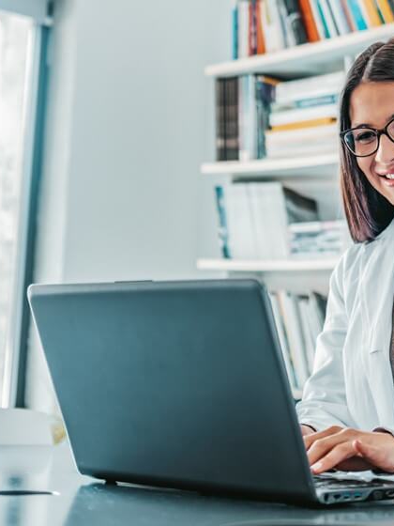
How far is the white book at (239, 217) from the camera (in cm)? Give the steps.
Endpoints: (236, 184), (242, 260)
True span ~ 22.9 cm
Span in pixels = sqrt((242 - 236)**2 + (260 - 184)**2) = 76 px
Focal length ~ 1030 px
Distance = focal length * true span / span in pixels = 1030 * 22.9 / 76 = 310.4 cm
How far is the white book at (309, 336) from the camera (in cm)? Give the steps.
Endpoints: (301, 295), (308, 376)
True span ~ 22.9 cm
Span in pixels = sqrt((308 - 301)**2 + (376 - 295)**2) = 81 px
Distance = focal length * true span / span in pixels = 1030 * 22.9 / 81 = 291.2 cm
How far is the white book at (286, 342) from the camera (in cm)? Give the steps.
Endpoints: (274, 291), (299, 392)
True span ~ 29.6 cm
Span in pixels = sqrt((299 - 274)**2 + (392 - 291)**2) = 104 px
Distance = focal length * true span / span in pixels = 1030 * 29.6 / 104 = 293.2 cm
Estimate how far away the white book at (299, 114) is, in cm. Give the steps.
Endpoints: (269, 120), (338, 110)
True span ~ 20.1 cm
Span in pixels = sqrt((338 - 269)**2 + (120 - 110)**2) = 70 px
Distance = focal length * true span / span in pixels = 1030 * 20.1 / 70 = 295.8 cm
